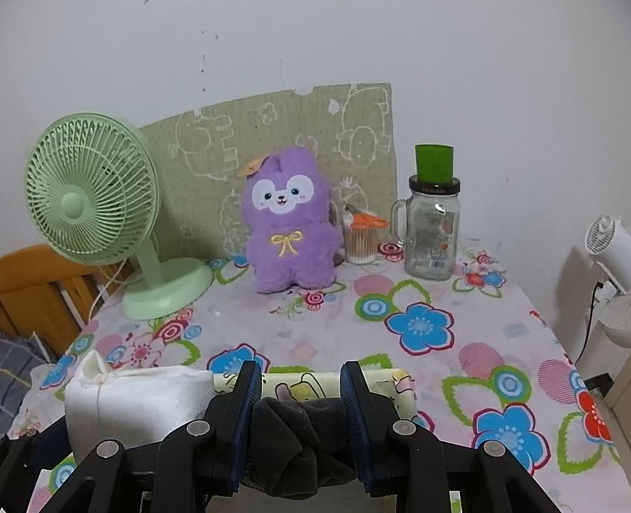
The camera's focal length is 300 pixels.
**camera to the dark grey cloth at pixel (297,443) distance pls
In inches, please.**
3.6 in

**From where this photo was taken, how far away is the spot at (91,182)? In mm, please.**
280 mm

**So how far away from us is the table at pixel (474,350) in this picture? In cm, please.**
29.0 cm

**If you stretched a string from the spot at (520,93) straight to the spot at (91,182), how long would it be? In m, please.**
0.690 m

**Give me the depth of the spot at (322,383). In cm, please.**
16.8 cm

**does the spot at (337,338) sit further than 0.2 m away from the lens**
yes

